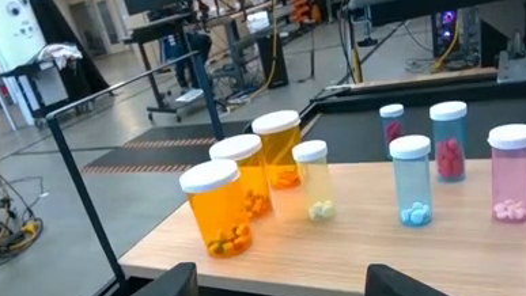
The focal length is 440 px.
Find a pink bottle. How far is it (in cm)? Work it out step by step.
Position in the image: (513, 139)
Endpoints: (513, 124), (513, 222)
Size in the image = 222 − 124 = 98 px
Physical size ≈ 6.5 cm
Depth = focal length × physical size / size in the image = 440 × 6.5 / 98 = 29.2 cm
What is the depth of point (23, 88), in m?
3.560
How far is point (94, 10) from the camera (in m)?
3.723
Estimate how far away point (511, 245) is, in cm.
27.3
